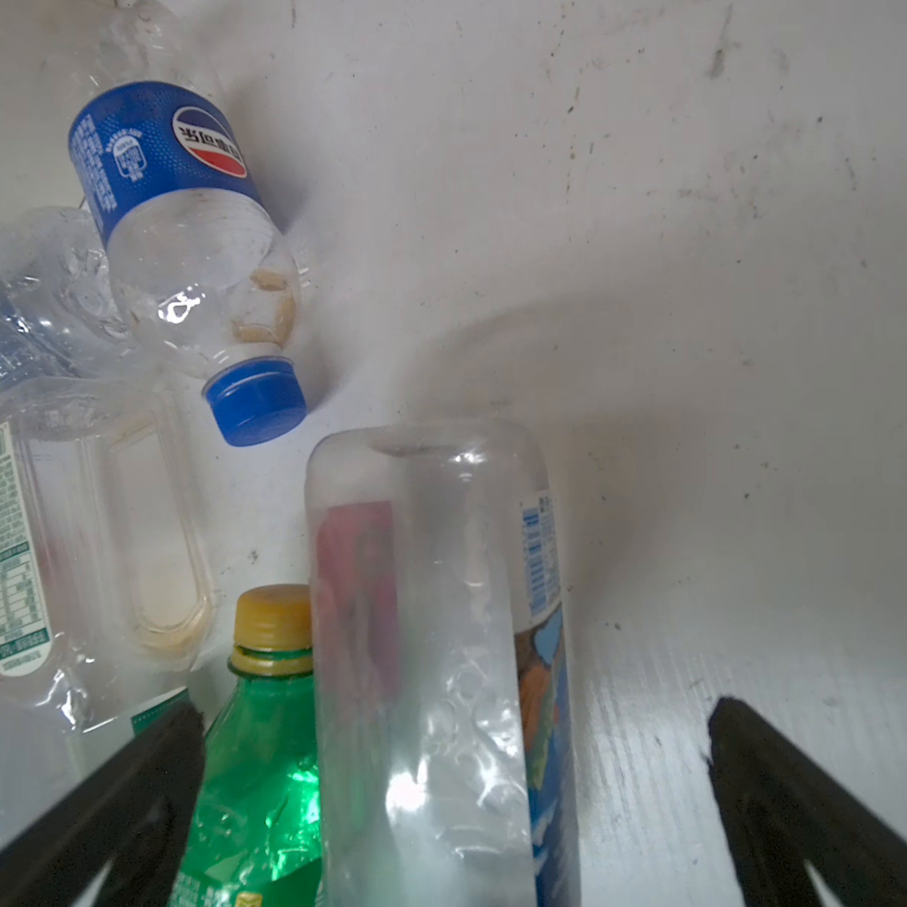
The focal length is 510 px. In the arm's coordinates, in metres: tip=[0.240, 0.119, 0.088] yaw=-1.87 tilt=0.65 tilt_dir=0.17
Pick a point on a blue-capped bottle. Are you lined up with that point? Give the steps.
Blue-capped bottle: pixel (184, 219)
Where the gripper would land, going straight down: (488, 690)
Gap right in the image ≈ -0.103 m
Gap up in the image ≈ 0.125 m
Image right, in the arm's axes = (cos(yaw), sin(yaw)) = (cos(-1.87), sin(-1.87)) = (-0.295, -0.956)
Image up, in the arm's axes = (-sin(yaw), cos(yaw)) = (0.956, -0.295)
Move = gap right · image right + gap up · image up = -0.103 · (-0.295, -0.956) + 0.125 · (0.956, -0.295) = (0.150, 0.062) m
Target = tip + move = (0.240, 0.119) + (0.150, 0.062) = (0.390, 0.181) m
Distance to move = √(0.150² + 0.062²) = 0.162 m
Lined up (within 0.02 m)? 0.162 ≥ 0.02, so no
